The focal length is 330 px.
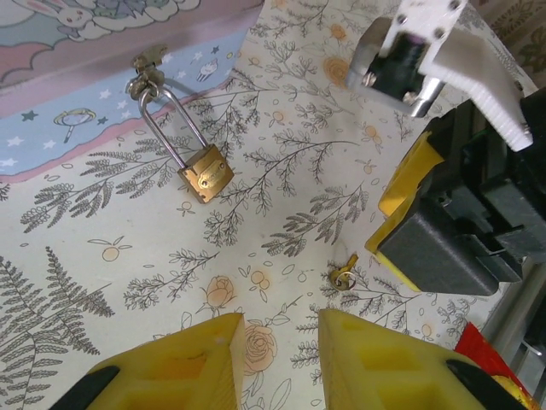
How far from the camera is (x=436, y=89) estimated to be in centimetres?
13.4

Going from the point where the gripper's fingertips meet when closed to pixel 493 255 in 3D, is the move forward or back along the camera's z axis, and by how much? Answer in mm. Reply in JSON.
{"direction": "forward", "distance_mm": 53}

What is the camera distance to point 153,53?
16.5 cm

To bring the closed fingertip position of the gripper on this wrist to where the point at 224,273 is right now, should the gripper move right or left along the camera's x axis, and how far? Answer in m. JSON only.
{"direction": "left", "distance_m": 0.033}

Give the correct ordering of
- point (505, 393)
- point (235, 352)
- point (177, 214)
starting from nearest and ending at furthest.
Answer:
point (505, 393), point (235, 352), point (177, 214)

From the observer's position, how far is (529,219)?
0.119 m

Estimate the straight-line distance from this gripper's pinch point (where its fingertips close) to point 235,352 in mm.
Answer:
19

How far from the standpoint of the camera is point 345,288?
23.6cm

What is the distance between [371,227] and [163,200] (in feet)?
0.523

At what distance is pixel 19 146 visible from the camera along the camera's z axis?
0.155 m

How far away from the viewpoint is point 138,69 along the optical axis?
0.547 feet

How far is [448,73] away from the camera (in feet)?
0.407

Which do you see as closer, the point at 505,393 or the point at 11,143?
the point at 505,393

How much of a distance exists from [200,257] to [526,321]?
0.986 ft

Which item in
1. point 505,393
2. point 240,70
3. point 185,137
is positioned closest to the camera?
point 505,393

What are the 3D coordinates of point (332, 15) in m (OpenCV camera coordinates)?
(0.060, -0.200, 0.349)

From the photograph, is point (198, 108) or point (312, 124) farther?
point (312, 124)

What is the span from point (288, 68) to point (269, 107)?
2.01 inches

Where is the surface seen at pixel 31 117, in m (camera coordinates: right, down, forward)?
(-0.108, -0.039, 0.145)

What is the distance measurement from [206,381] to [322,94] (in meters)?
0.279

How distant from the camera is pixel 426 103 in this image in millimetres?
138

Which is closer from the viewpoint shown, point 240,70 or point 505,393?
point 505,393

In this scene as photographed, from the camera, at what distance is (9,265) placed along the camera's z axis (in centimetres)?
16.4

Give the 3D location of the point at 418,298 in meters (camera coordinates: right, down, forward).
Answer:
(0.112, 0.073, 0.260)

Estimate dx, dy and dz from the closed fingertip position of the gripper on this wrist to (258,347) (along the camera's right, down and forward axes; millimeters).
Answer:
(-13, 50, 104)

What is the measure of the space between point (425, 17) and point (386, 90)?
3.0 centimetres

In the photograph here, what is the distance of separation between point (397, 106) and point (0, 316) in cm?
20.6
